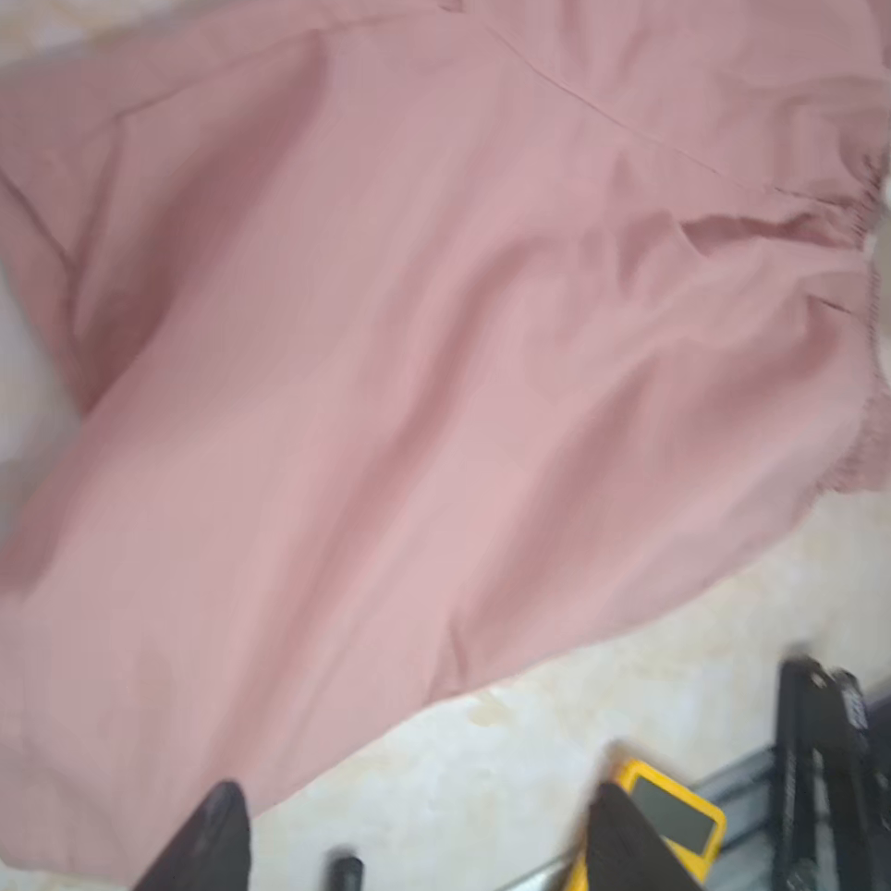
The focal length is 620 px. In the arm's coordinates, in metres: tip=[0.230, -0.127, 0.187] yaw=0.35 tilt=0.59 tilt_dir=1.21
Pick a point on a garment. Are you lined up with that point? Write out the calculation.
Garment: at (427, 231)
Going straight down, the gripper lands at: (241, 593)
Error right in the picture ≈ 0.088 m
Error up in the picture ≈ 0.146 m
Picture right, in the arm's axes = (cos(yaw), sin(yaw)) = (cos(0.35), sin(0.35)) = (0.939, 0.343)
Picture up, in the arm's axes = (-sin(yaw), cos(yaw)) = (-0.343, 0.939)
Move = error right × picture right + error up × picture up = 0.088 × (0.939, 0.343) + 0.146 × (-0.343, 0.939) = (0.033, 0.167) m
Goal = tip + move = (0.230, -0.127) + (0.033, 0.167) = (0.263, 0.040) m
Length of the move = √(0.033² + 0.167²) = 0.170 m
Lined up (within 0.02 m)? 0.170 ≥ 0.02, so no
